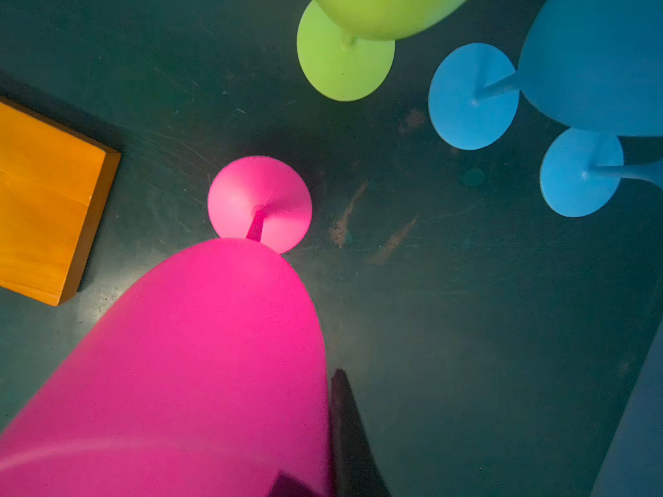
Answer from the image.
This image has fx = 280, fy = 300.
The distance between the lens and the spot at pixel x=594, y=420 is 319 millimeters.
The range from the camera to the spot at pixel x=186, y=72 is 196 millimeters.
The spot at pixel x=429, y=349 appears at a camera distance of 277 millimeters.
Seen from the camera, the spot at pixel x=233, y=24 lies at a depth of 192 millimeters.
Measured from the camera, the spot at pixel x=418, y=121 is 223 millimeters away.
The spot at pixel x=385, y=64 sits 208 millimeters from the camera.
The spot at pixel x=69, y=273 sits 205 millimeters from the camera.
